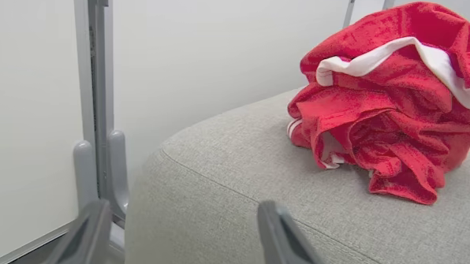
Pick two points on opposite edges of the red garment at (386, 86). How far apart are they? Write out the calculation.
Real size ≈ 18.9 cm
Edges: (334, 35), (462, 161)
Apparent size = sqrt((462 - 334)^2 + (161 - 35)^2) = 180 px
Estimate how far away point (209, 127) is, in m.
0.531
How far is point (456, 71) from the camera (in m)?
0.350
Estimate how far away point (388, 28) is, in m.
0.375
